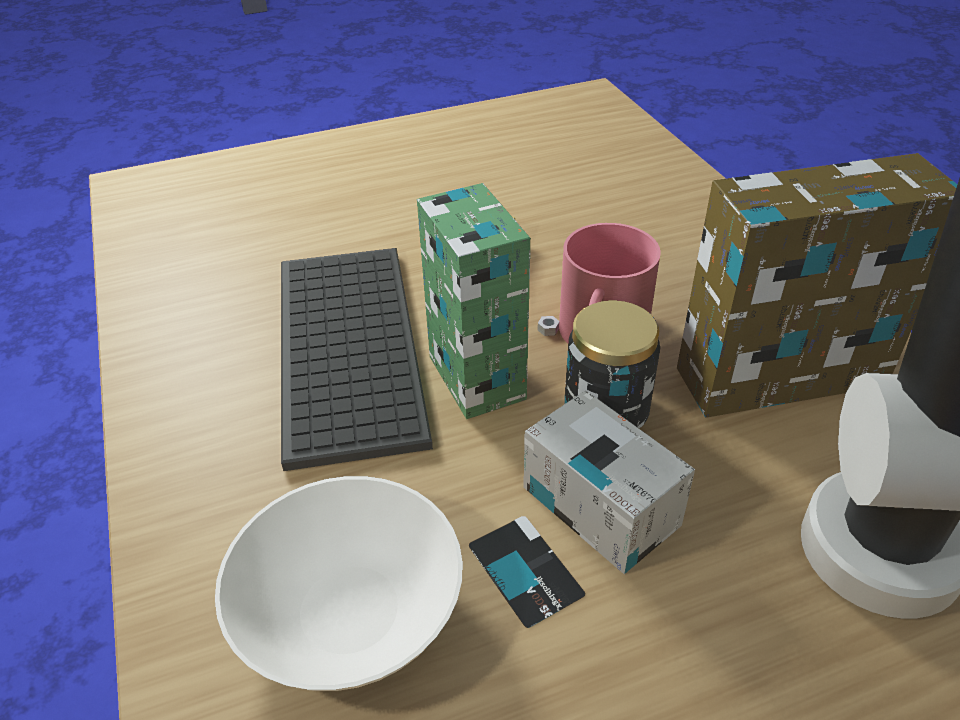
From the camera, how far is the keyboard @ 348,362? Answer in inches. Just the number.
31.2
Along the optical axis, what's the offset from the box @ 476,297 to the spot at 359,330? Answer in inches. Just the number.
6.3
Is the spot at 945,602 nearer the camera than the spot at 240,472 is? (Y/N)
Y.
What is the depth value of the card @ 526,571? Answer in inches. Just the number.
24.9
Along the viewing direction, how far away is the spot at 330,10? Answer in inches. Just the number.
134.9
